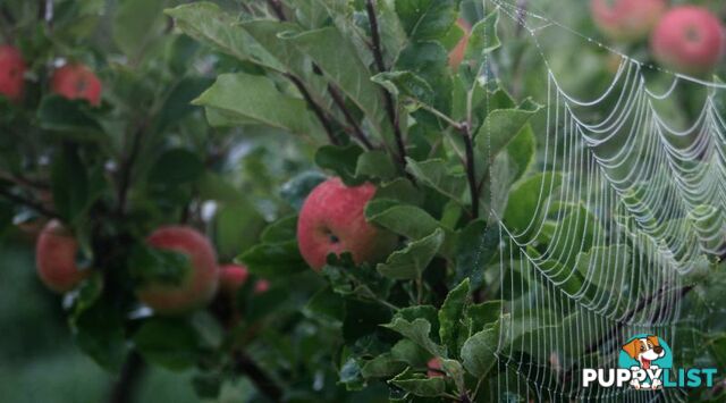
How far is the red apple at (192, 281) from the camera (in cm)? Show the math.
Edges: (175, 225), (175, 314)
True size ~ 10.3 cm
Size in the image = 314 - 225 = 89 px
Focal length ~ 1110 px
Distance from the camera = focal length * true size / size in the image = 1110 * 10.3 / 89 = 128.5 cm
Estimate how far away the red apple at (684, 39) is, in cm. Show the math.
Edges: (650, 39), (725, 39)
True size ~ 11.5 cm
Size in the image = 725 - 650 = 75 px
Distance from the camera = focal length * true size / size in the image = 1110 * 11.5 / 75 = 170.2 cm
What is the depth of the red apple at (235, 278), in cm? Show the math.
Edges: (234, 263), (234, 294)
True size ~ 3.9 cm
Size in the image = 294 - 263 = 31 px
Distance from the camera = focal length * true size / size in the image = 1110 * 3.9 / 31 = 139.6 cm
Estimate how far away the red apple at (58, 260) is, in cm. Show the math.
Edges: (46, 223), (70, 290)
True size ~ 7.9 cm
Size in the image = sqrt((70 - 46)**2 + (290 - 223)**2) = 71 px
Distance from the camera = focal length * true size / size in the image = 1110 * 7.9 / 71 = 123.5 cm
